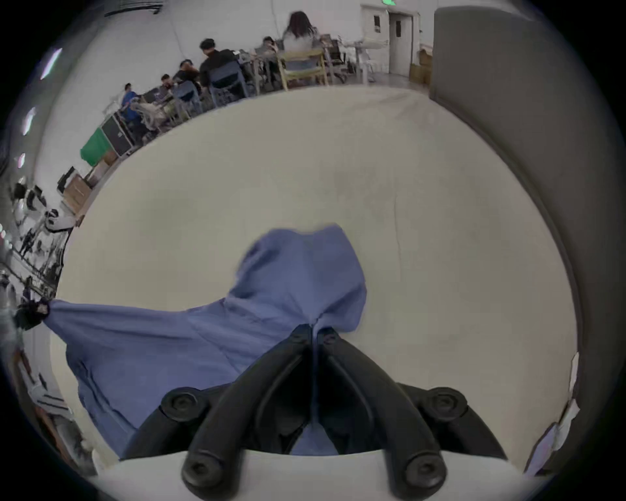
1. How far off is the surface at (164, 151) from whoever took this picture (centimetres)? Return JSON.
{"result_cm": 53.7}
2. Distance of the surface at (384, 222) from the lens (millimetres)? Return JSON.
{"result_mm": 233}
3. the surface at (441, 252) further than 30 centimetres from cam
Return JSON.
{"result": false}
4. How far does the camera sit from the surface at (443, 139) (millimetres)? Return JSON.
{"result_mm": 334}
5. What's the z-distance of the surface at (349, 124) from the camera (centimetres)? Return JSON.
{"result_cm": 38.3}
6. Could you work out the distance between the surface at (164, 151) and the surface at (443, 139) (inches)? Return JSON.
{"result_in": 38.5}
